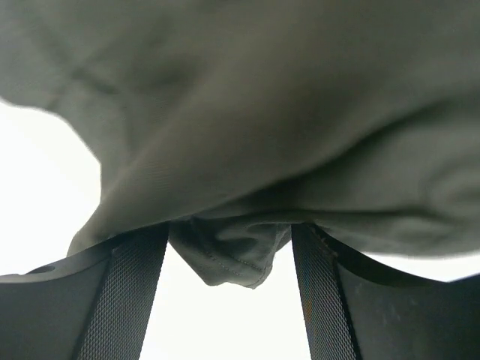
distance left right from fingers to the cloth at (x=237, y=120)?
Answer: 0.5 cm to the right
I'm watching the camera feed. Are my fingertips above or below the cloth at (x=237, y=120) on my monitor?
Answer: below
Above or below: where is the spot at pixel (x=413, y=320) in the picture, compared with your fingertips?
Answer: below
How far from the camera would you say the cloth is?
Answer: 10.8 cm
